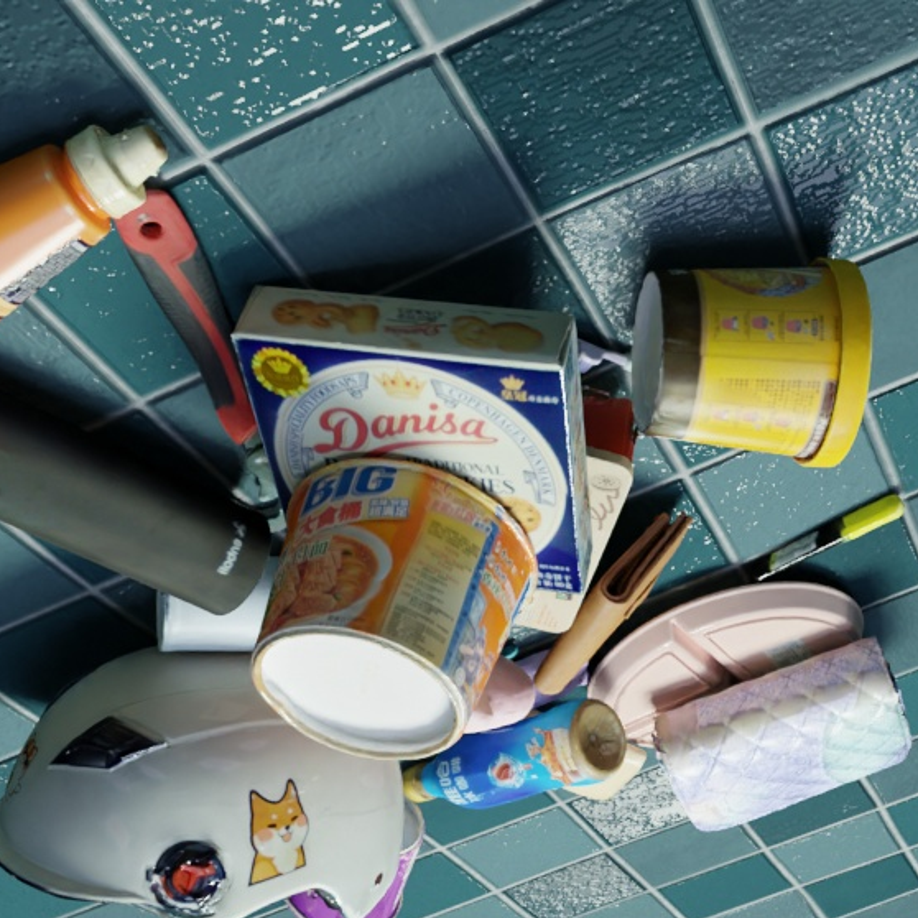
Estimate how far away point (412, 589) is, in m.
0.788
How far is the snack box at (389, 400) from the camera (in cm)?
84.7
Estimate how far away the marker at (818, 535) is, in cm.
110.0
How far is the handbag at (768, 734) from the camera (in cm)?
119.8
